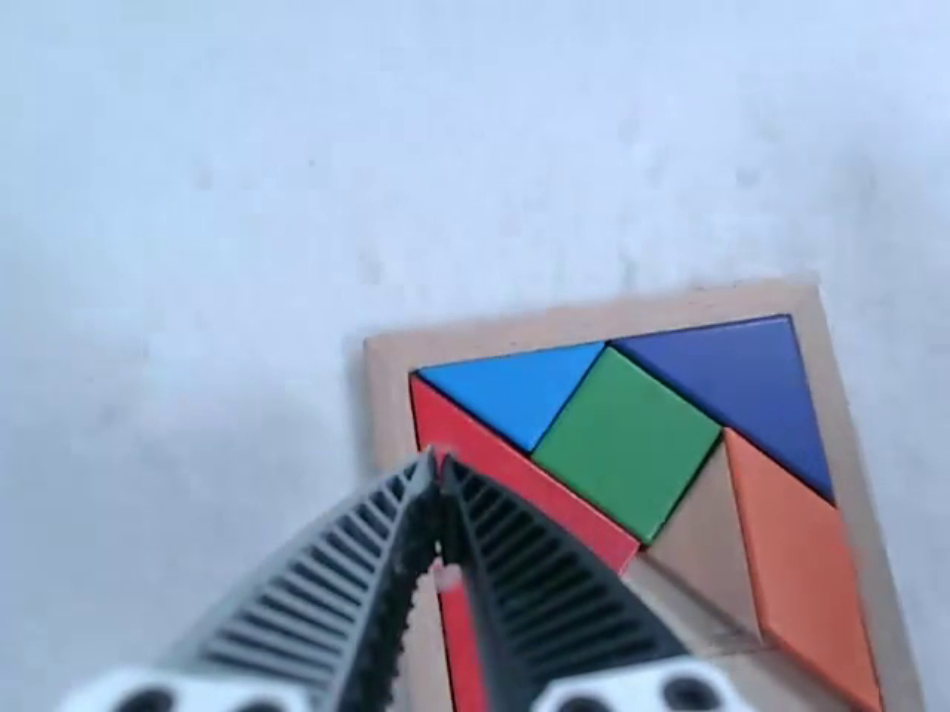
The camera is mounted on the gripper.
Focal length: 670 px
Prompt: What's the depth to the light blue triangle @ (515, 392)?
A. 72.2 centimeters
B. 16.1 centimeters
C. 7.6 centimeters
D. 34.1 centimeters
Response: B. 16.1 centimeters

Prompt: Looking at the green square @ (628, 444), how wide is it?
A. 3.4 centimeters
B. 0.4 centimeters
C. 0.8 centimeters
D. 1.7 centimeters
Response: A. 3.4 centimeters

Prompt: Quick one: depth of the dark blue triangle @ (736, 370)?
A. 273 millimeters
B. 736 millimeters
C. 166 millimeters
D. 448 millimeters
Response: C. 166 millimeters

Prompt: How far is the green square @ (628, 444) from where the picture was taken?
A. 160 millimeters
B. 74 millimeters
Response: A. 160 millimeters

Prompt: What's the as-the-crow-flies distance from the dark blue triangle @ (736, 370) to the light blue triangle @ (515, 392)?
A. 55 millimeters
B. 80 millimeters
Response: A. 55 millimeters

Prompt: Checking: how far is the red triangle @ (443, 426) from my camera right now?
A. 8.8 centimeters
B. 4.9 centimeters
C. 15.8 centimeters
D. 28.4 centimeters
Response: C. 15.8 centimeters

